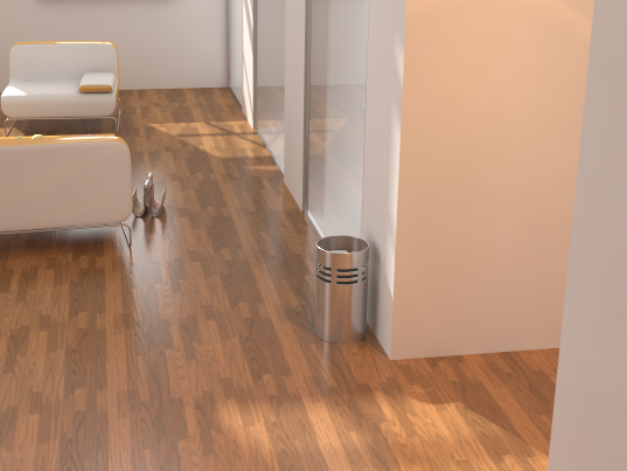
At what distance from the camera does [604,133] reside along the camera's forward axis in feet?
8.46

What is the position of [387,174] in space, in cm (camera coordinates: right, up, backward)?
(33, 27, -461)

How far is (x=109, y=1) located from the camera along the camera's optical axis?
32.6 ft

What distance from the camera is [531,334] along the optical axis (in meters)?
4.82

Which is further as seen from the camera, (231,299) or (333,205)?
(333,205)

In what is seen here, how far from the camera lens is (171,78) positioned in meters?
10.3

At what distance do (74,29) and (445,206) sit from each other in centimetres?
643

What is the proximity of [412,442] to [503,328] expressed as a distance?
95 centimetres

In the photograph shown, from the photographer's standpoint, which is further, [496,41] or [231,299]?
[231,299]

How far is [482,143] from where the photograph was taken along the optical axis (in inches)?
175

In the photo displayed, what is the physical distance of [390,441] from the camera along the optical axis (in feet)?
13.3

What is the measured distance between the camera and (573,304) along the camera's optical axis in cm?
280

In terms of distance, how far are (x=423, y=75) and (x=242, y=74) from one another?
5.17m

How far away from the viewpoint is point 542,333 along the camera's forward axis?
4829 millimetres

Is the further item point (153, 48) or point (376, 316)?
point (153, 48)

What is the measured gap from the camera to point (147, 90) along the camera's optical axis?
33.5 feet

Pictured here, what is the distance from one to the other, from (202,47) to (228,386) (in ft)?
20.9

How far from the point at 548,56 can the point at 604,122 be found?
188 cm

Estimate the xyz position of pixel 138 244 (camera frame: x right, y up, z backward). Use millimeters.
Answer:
(-1029, -54, -6069)

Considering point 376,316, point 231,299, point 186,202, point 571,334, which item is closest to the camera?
point 571,334

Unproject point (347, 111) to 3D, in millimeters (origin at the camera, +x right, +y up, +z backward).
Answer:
(176, 646, -5385)

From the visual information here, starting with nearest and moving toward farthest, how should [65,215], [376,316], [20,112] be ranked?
[376,316] → [65,215] → [20,112]

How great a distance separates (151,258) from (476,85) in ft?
7.63
